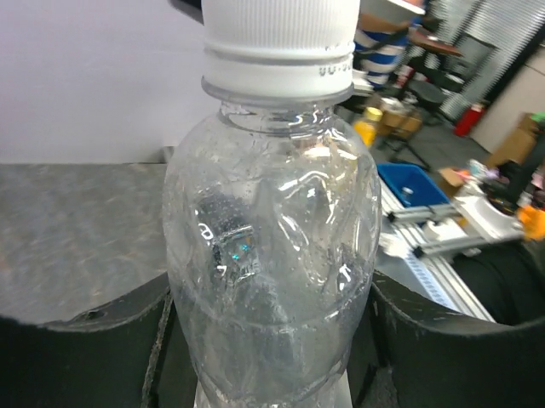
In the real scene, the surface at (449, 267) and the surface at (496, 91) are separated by 3351 mm, point to point.
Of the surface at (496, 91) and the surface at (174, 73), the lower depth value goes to the surface at (174, 73).
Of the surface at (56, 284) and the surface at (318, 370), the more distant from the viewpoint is the surface at (56, 284).
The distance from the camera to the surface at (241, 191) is 67 mm.
